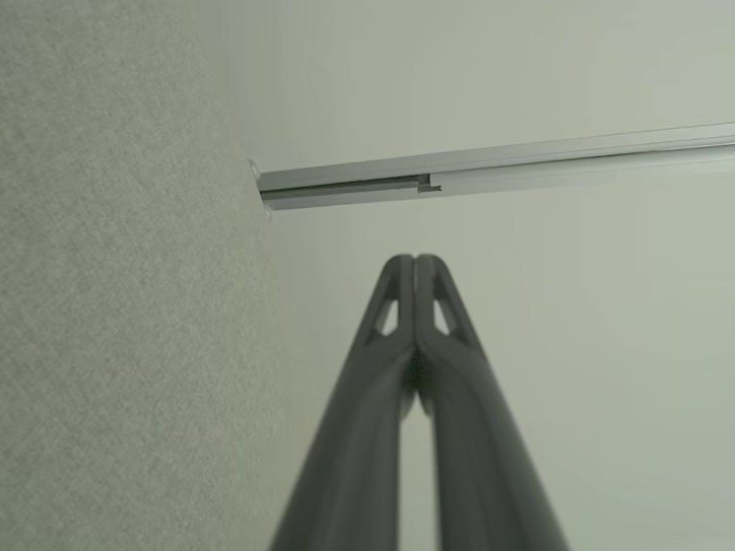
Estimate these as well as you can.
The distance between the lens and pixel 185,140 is 11.7 in.
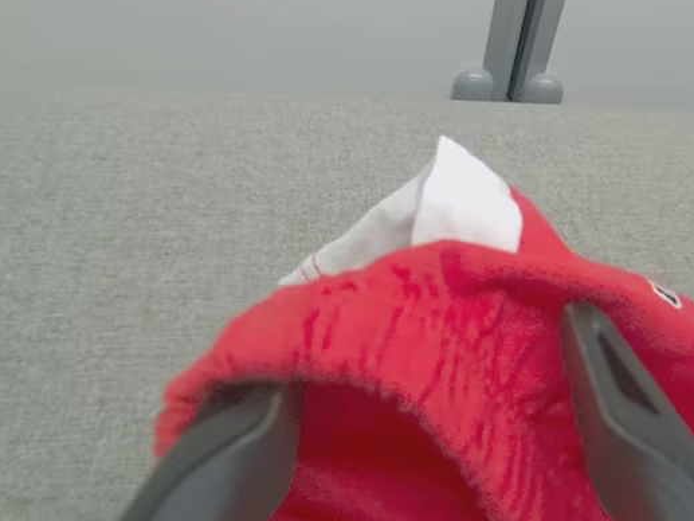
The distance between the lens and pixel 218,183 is 10.5 in.
